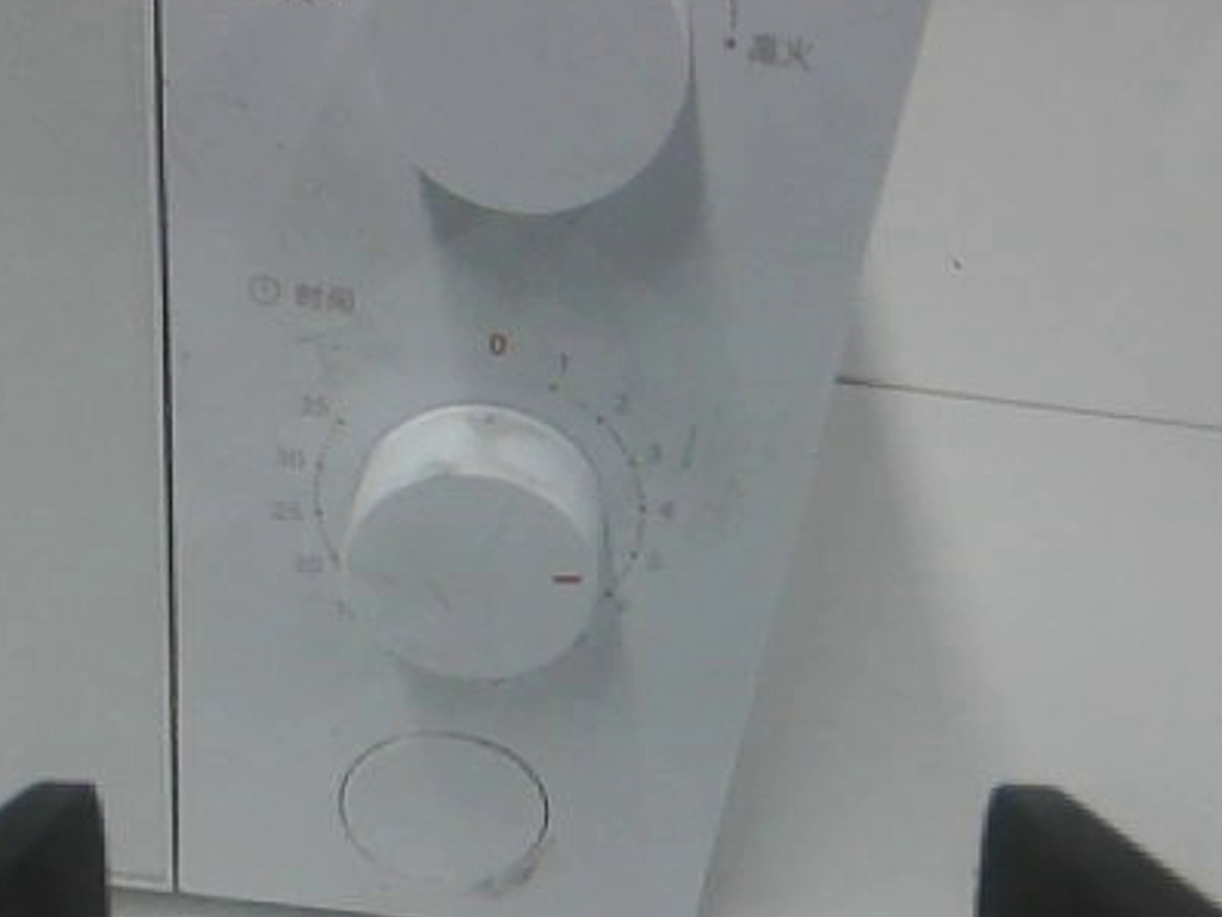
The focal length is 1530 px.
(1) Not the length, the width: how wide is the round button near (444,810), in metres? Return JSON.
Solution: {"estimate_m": 0.04}
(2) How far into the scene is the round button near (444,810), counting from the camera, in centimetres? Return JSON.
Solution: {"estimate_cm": 26}
